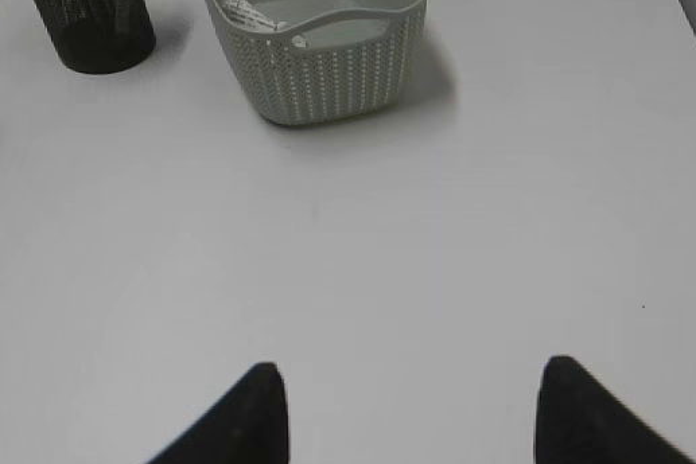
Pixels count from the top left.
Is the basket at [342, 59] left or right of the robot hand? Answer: left
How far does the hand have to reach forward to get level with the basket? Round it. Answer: 14 inches
